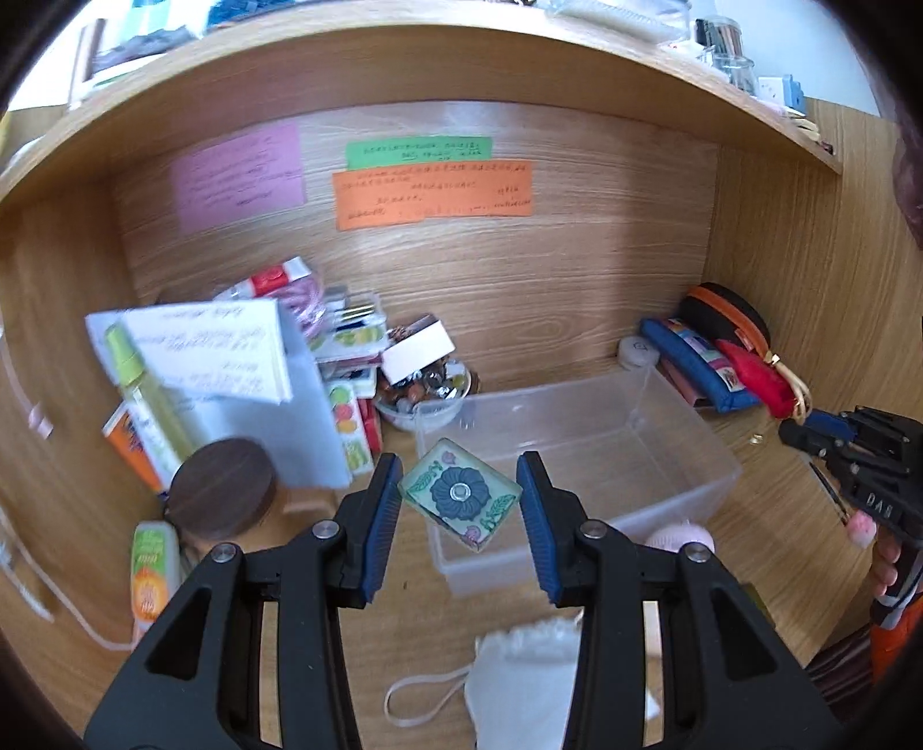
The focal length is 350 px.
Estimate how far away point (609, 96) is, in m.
0.245
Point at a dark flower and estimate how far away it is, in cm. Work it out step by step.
Pixel: (460, 493)
Edge pixels: (435, 503), (485, 483)
Apparent size = √((485 − 435)² + (503 − 483)²) = 54 px
Real size ≈ 1.9 cm
Depth = focal length × real size ÷ apparent size = 350 × 1.9 ÷ 54 = 12.3 cm
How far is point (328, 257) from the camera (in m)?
0.335
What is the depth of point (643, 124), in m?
0.315
